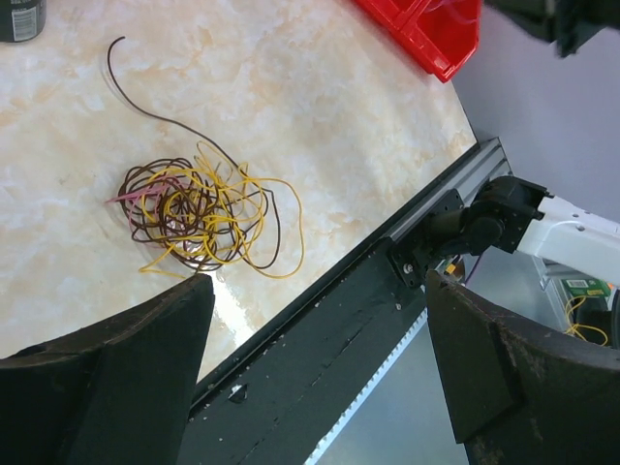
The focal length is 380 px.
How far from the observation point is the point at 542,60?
0.613m

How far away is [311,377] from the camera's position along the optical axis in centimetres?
39.1

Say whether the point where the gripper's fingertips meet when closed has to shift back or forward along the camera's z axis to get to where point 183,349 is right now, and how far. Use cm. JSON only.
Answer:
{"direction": "back", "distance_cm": 3.4}

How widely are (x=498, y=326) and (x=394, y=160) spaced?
1.534ft

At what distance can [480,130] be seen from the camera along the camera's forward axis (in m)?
0.739

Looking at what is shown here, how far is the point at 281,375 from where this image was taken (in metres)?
0.373

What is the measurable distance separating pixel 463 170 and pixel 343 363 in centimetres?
40.0

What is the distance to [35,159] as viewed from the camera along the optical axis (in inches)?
10.94

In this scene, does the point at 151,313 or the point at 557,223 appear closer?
the point at 151,313

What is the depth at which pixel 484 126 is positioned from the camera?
2.399ft

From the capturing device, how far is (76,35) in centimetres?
30.6

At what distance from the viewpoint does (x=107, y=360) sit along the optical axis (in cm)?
7.5

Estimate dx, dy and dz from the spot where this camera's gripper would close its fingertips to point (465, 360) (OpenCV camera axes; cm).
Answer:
(4.1, 1.7, -4.4)

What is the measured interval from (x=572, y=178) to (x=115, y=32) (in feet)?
2.434

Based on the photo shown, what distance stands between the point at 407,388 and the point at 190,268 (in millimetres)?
313

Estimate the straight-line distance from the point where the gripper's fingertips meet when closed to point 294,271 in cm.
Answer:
25.7

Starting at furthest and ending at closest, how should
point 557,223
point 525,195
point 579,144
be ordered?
1. point 579,144
2. point 525,195
3. point 557,223

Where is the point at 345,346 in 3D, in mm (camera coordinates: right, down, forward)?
(34, 127, 425)

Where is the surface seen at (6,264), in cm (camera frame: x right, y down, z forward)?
(-21.4, 2.2, 25.9)

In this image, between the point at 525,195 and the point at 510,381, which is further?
the point at 525,195

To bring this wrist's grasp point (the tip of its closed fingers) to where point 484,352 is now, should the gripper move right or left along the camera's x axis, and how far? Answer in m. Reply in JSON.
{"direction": "right", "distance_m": 0.041}

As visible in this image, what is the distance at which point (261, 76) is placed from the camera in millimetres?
413

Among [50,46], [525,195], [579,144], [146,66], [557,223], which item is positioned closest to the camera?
[50,46]

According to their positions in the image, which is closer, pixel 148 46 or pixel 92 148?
pixel 92 148

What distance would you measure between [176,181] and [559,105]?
645 mm

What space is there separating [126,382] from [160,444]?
0.095 ft

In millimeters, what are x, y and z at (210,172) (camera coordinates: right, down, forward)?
(-100, -58, 361)
